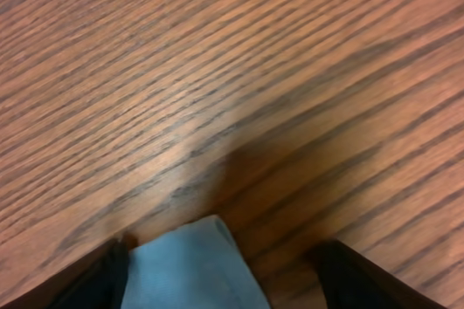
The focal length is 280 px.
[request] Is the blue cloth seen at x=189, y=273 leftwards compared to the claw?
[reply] Yes.
